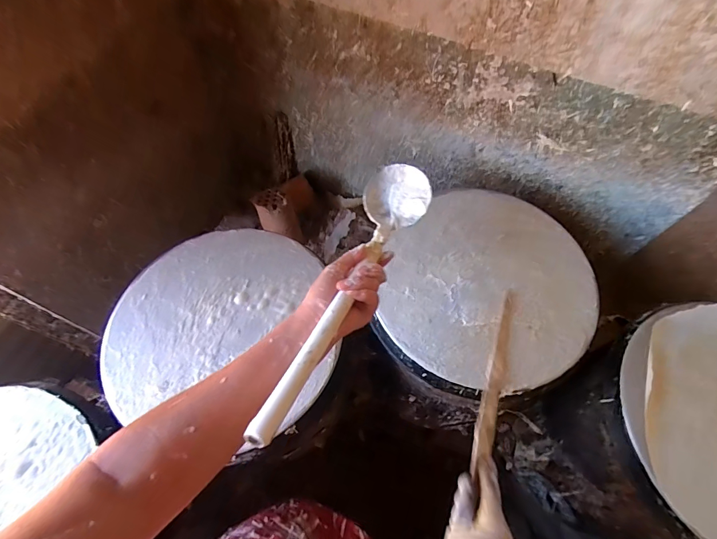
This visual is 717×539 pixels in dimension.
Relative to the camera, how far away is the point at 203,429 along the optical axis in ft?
1.028

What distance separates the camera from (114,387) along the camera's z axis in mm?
570

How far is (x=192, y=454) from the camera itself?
0.301m

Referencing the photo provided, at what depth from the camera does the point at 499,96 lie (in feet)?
2.303

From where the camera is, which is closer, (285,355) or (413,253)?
(285,355)

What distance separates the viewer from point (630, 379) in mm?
561

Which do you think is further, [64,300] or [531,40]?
[64,300]

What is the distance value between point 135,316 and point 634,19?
880mm

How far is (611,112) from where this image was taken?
0.634 metres

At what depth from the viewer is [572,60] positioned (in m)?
0.601

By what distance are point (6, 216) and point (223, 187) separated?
607mm

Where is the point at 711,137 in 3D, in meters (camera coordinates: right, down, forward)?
(0.563, -0.209, 0.599)

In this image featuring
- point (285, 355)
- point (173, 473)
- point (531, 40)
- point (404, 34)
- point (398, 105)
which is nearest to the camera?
point (173, 473)

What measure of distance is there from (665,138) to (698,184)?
0.112 m

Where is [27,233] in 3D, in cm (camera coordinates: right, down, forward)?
(-69.0, -7.6, 78.4)

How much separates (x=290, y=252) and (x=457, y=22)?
1.591ft

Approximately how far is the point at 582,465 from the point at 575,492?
98 mm

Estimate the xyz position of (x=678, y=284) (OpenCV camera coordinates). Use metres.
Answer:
(1.439, 0.068, 1.686)

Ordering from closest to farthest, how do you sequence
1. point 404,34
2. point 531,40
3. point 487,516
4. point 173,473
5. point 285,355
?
point 173,473 < point 285,355 < point 487,516 < point 531,40 < point 404,34

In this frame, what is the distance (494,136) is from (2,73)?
915 millimetres

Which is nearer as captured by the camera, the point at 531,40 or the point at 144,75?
the point at 531,40

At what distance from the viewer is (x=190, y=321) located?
0.611 meters

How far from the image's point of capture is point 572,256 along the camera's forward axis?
26.13 inches
